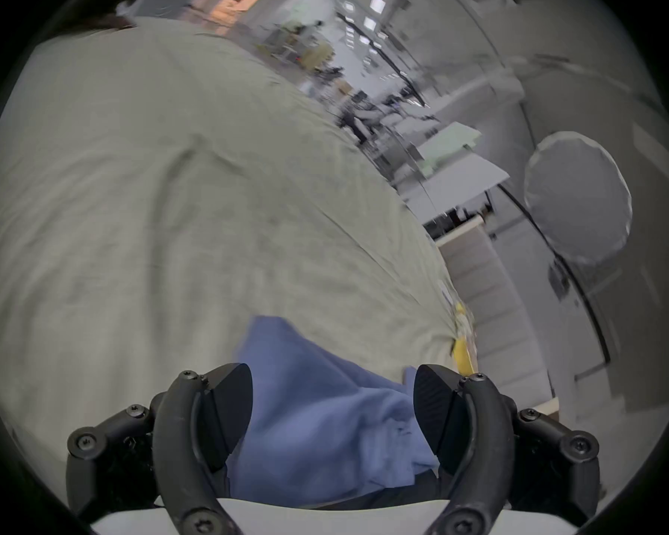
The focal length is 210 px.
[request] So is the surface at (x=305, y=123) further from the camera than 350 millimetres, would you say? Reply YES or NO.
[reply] YES
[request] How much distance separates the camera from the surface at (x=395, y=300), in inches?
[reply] 15.8 inches from the camera.
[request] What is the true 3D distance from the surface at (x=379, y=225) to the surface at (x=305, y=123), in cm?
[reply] Around 35.7 centimetres, point to point.
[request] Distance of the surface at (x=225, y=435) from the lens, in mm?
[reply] The depth is 61 millimetres.
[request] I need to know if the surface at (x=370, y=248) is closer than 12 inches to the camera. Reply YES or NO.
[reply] NO
